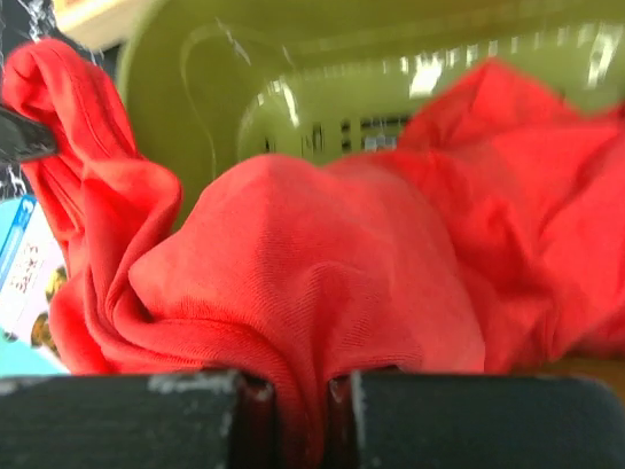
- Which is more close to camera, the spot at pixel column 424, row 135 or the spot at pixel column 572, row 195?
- the spot at pixel column 572, row 195
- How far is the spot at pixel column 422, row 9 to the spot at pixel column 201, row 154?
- 200 millimetres
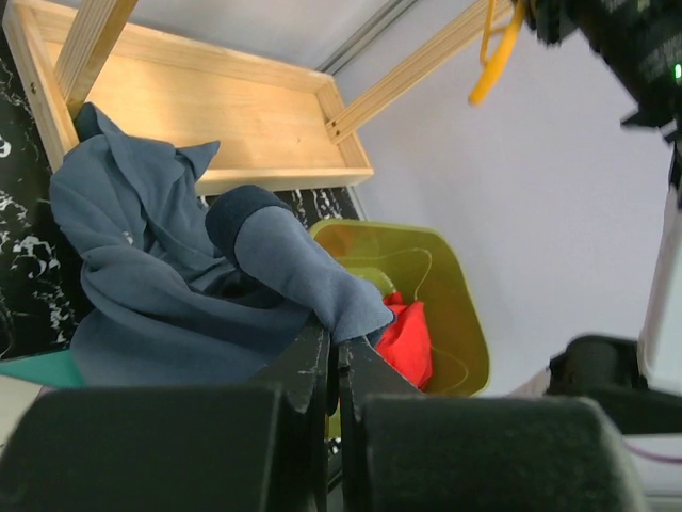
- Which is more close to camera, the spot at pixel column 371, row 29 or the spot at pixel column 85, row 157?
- the spot at pixel column 85, row 157
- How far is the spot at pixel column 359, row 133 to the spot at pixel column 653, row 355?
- 723 millimetres
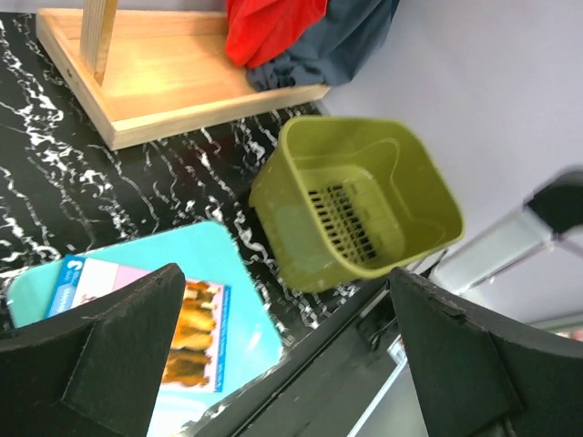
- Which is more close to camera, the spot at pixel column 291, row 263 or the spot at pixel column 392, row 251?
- the spot at pixel column 291, row 263
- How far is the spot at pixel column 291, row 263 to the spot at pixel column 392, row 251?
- 292 millimetres
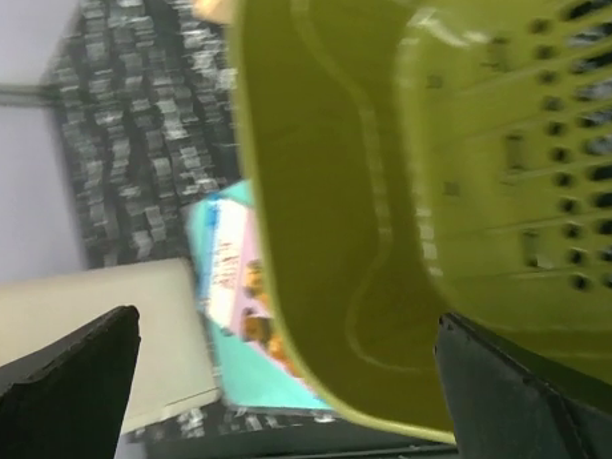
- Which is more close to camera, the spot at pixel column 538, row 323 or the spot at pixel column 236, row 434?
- the spot at pixel column 538, row 323
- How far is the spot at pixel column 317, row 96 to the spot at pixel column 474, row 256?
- 153 millimetres
